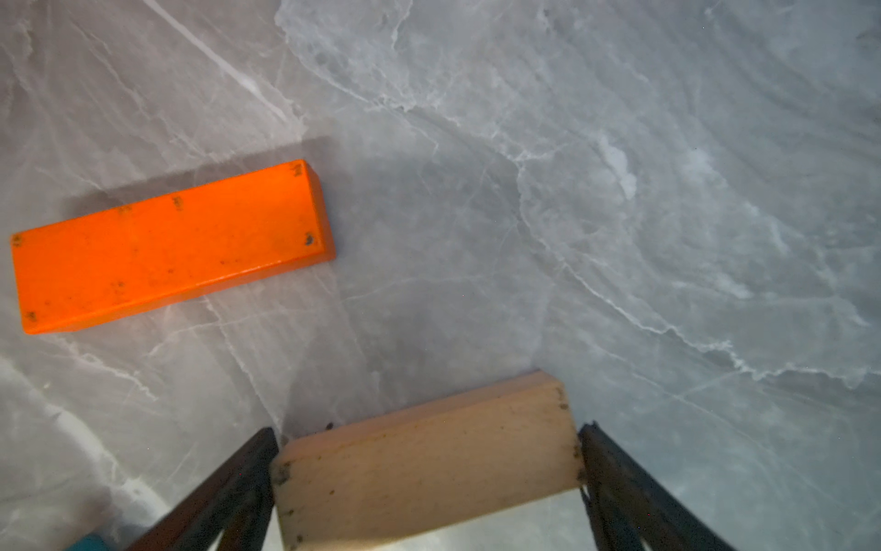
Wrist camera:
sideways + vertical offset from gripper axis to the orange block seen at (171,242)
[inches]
left by 3.2 in, up by 2.1 in
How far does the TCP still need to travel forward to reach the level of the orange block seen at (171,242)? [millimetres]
~25 mm
